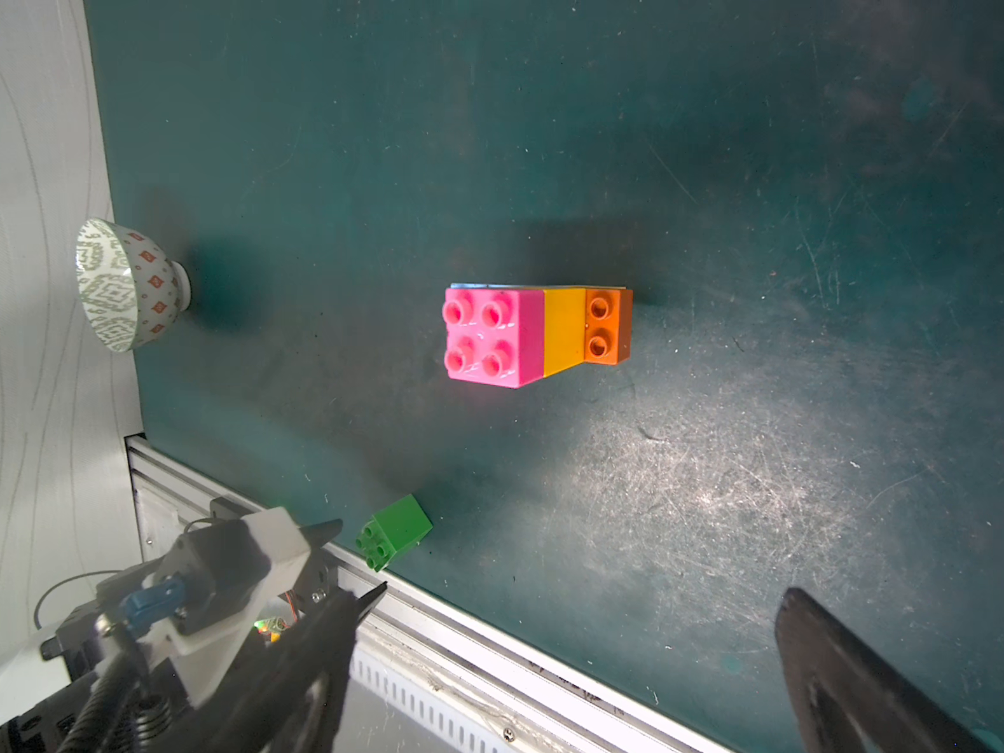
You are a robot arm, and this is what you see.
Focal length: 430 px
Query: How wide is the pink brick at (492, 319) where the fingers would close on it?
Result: I'd say 3.6 centimetres.
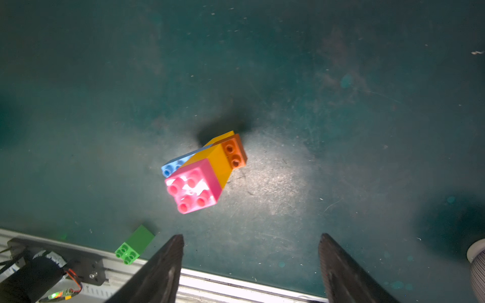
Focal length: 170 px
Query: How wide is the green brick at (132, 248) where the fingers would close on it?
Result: I'd say 3.1 centimetres.
